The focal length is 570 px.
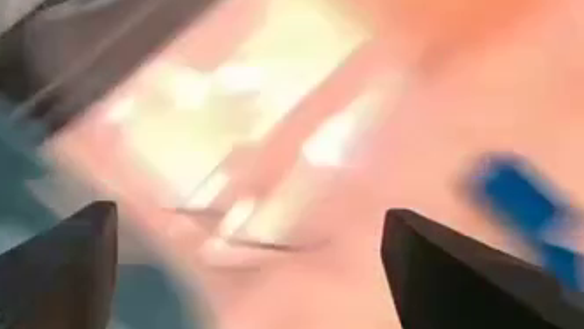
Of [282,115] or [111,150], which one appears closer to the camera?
[111,150]

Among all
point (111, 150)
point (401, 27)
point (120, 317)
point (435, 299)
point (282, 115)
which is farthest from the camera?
point (401, 27)

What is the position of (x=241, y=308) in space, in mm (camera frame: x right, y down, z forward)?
(-31, 85, 340)

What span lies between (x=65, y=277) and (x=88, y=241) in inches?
0.43

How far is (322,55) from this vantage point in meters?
0.424

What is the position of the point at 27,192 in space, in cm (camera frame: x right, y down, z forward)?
(-13.4, 1.5, 27.3)

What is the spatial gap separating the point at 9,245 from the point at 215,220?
124mm

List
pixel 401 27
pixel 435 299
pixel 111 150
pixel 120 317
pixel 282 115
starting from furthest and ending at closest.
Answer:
pixel 401 27, pixel 282 115, pixel 111 150, pixel 120 317, pixel 435 299

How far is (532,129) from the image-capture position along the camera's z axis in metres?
0.445

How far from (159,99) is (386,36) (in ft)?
0.598

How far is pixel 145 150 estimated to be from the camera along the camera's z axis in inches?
14.21

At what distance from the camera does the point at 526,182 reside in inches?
16.49

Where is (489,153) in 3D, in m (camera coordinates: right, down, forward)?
(0.138, -0.008, 0.427)

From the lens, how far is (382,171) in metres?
0.400

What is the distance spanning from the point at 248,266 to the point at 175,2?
0.189 metres

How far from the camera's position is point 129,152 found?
358mm

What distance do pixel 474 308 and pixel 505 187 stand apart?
34.9cm

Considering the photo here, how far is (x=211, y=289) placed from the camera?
1.116 feet

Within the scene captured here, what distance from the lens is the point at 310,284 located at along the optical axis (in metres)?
0.357

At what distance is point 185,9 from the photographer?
40.0cm

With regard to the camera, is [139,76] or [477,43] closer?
[139,76]

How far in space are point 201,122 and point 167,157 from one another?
1.35 inches
